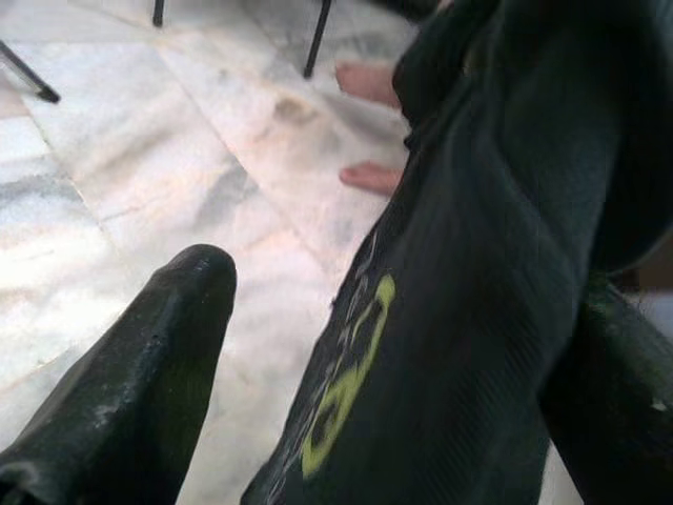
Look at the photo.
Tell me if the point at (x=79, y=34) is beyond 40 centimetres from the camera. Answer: yes
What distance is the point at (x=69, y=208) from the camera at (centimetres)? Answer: about 75.6 centimetres
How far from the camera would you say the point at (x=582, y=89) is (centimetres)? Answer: about 6.6 centimetres
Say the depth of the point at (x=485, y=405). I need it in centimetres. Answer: about 6.2 centimetres
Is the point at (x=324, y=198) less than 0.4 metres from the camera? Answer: no
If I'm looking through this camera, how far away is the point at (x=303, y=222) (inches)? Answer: about 35.1 inches
